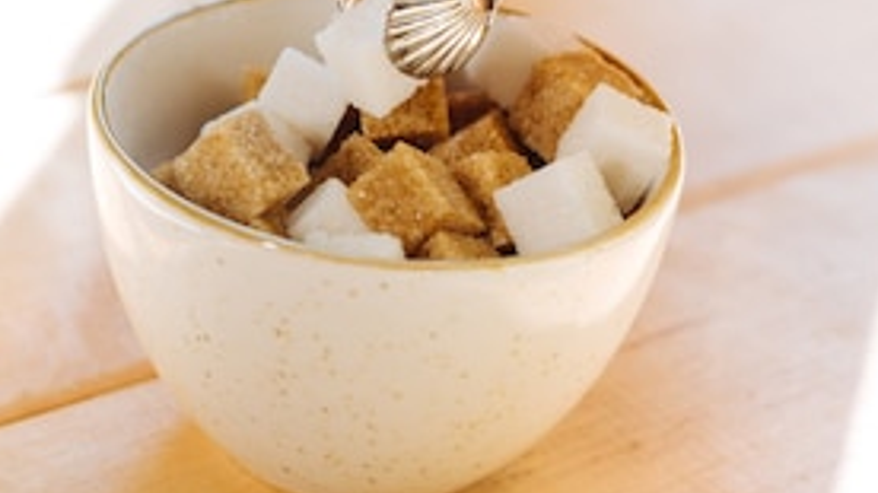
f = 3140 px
Looking at this photo, what's the depth of the white sugar cube at pixel x=558, y=205, in inches?
=> about 22.8 inches
Give me the depth of the brown sugar cube at pixel x=240, y=170. (Unit: inches)
=> about 23.3 inches
How far does the white ceramic bowl lie from the point of view of this shot, in inches?
=> about 22.3 inches
What's nearer the camera in this picture, pixel x=122, y=4 or the pile of sugar cubes?
=> the pile of sugar cubes
